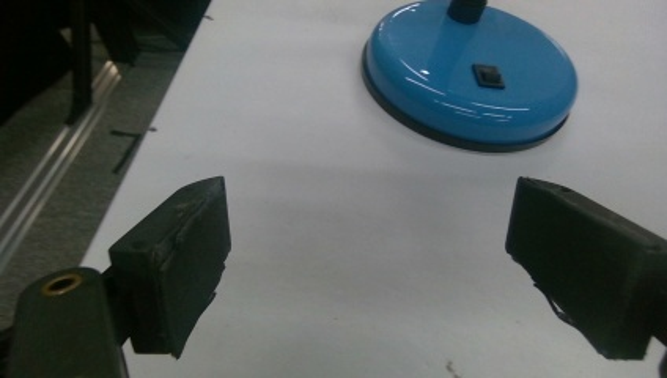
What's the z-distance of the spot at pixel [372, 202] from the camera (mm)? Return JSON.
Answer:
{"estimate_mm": 170}
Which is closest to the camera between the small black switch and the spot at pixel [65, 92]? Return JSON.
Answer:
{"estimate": "small black switch"}
